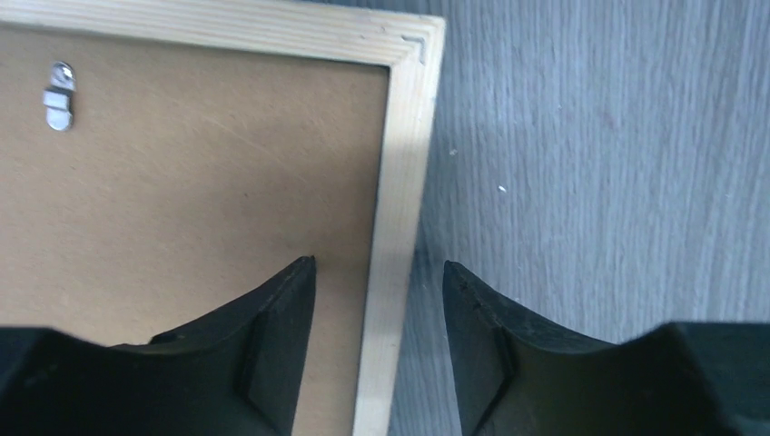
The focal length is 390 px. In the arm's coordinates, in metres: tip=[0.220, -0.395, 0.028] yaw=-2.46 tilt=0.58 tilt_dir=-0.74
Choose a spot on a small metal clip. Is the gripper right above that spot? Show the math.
Small metal clip: at (57, 94)
Going straight down, the gripper lands at: (380, 260)
Gap right in the picture ~ -0.117 m
Gap up in the picture ~ 0.062 m
Picture right, in the arm's axes = (cos(yaw), sin(yaw)) = (cos(-2.46), sin(-2.46)) = (-0.777, -0.630)
Picture up, in the arm's axes = (-sin(yaw), cos(yaw)) = (0.630, -0.777)
Move = gap right * picture right + gap up * picture up = -0.117 * (-0.777, -0.630) + 0.062 * (0.630, -0.777) = (0.130, 0.026) m
New position = tip + move = (0.220, -0.395) + (0.130, 0.026) = (0.350, -0.369) m
Distance to move = sqrt(0.130**2 + 0.026**2) = 0.133 m
Lined up (within 0.02 m)? 0.133 >= 0.02, so no
